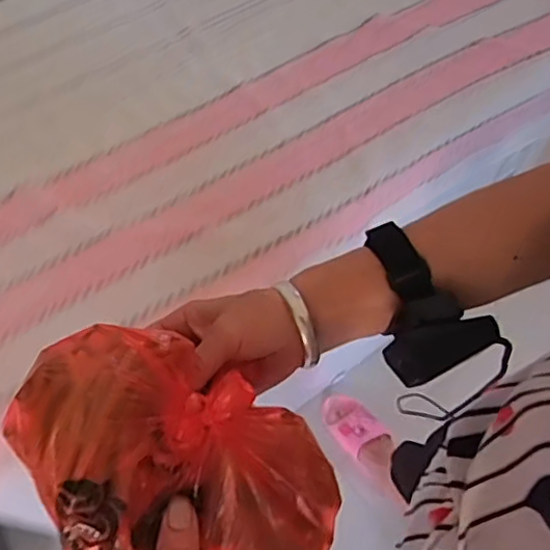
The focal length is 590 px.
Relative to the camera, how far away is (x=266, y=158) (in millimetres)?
628

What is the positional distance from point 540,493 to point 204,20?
2.022 feet

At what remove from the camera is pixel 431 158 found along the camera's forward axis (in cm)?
64.8

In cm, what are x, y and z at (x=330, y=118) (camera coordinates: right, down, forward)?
(6.2, -17.7, 66.3)

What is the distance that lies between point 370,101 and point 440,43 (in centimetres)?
12.7

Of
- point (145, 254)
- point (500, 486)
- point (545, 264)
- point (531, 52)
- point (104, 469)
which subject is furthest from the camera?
point (531, 52)

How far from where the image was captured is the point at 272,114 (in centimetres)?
65.1

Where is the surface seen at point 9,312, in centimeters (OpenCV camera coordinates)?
(-24.8, 3.5, 53.9)

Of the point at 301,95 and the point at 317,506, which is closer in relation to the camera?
the point at 317,506

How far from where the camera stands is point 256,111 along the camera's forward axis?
65.5 centimetres

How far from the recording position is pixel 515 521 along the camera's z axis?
1.220 ft

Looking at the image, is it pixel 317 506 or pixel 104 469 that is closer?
pixel 104 469

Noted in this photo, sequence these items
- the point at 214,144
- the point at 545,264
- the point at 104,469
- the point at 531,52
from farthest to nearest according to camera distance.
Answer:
the point at 531,52 → the point at 214,144 → the point at 545,264 → the point at 104,469

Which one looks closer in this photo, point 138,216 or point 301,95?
point 138,216

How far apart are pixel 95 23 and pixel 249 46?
19.6 cm

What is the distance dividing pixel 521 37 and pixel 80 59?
0.524 meters

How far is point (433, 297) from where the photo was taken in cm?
38.8

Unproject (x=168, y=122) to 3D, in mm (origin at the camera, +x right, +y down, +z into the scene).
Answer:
(-118, -168, 633)

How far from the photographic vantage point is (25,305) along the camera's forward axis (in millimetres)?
540

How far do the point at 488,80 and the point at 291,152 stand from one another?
0.836ft

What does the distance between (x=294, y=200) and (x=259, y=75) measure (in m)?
0.182

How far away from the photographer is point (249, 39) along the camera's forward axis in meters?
0.712

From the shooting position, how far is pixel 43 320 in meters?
0.534
